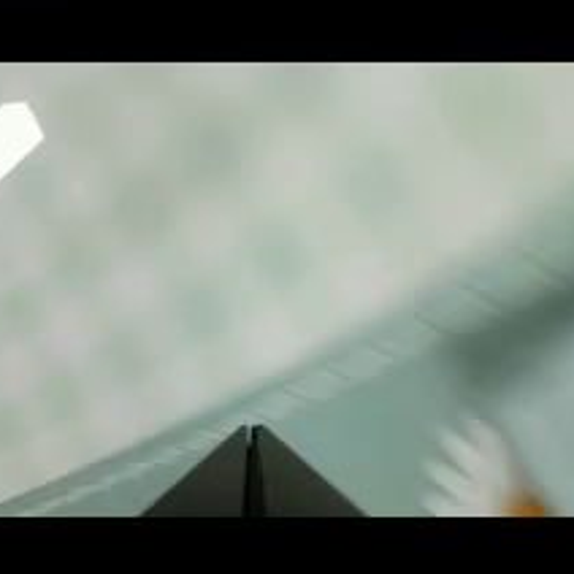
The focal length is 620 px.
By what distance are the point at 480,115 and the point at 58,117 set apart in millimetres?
312

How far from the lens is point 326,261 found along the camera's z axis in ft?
1.351

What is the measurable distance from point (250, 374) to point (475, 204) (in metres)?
0.186

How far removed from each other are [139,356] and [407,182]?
0.236m

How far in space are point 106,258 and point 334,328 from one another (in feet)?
0.632

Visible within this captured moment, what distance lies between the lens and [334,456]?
41.8cm

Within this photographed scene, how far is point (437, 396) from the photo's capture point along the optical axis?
39.2 centimetres

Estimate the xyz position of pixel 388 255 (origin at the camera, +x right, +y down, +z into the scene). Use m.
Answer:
(0.064, -0.020, 0.401)

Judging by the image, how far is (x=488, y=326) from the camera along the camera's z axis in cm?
38.1

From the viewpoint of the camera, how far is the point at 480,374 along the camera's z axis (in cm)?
38.4

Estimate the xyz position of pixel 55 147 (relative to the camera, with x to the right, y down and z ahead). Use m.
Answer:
(-0.183, -0.110, 0.487)

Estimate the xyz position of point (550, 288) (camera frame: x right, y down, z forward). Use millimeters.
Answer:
(151, 1, 369)

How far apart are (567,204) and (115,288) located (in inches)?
12.45

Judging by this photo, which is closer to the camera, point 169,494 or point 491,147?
point 169,494

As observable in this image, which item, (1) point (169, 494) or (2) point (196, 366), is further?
(2) point (196, 366)

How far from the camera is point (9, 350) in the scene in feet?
1.717

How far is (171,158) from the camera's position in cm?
45.5

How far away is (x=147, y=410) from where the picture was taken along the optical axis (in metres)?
0.473

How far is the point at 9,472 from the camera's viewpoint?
0.530 m

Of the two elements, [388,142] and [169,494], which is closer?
[169,494]

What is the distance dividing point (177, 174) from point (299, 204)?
0.099 meters
